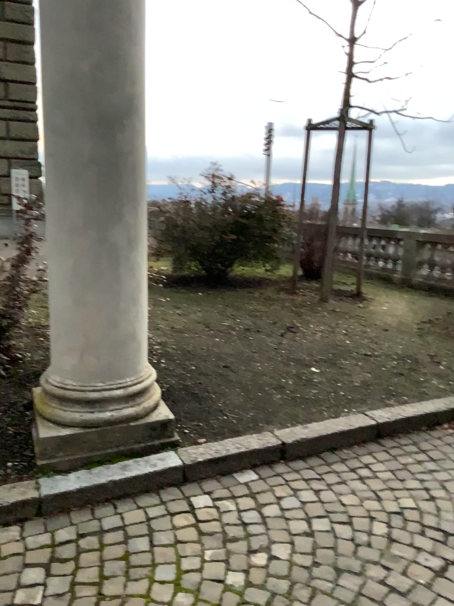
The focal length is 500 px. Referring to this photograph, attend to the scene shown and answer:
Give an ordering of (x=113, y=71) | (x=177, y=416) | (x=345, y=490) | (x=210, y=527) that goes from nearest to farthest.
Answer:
1. (x=210, y=527)
2. (x=113, y=71)
3. (x=345, y=490)
4. (x=177, y=416)

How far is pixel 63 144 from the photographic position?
2422mm

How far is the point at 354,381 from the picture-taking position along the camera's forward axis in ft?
12.4

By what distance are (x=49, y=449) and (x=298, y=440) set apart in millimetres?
1370

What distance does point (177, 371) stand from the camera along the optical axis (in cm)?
375

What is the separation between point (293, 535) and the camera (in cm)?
222

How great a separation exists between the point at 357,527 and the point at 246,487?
58 cm

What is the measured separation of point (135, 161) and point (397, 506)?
2176 millimetres

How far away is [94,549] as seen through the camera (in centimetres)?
211

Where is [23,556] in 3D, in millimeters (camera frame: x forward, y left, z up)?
(2053, 831, -1066)

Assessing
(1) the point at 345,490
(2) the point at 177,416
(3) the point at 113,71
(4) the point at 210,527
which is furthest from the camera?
(2) the point at 177,416

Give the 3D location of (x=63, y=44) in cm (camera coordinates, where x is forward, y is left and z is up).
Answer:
(233, 76, 117)

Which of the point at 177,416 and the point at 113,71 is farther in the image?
the point at 177,416

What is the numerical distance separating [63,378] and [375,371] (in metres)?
2.46

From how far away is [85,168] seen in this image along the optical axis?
8.00 feet

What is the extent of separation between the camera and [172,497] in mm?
2469

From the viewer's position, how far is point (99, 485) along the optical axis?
246cm

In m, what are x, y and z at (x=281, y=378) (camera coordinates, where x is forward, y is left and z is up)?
(3.76, -0.42, -0.62)

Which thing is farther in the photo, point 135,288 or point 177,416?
point 177,416

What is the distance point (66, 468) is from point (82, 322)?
0.74 meters

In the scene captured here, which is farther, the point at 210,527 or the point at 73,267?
the point at 73,267

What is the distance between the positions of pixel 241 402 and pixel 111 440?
100 cm

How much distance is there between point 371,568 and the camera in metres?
2.04
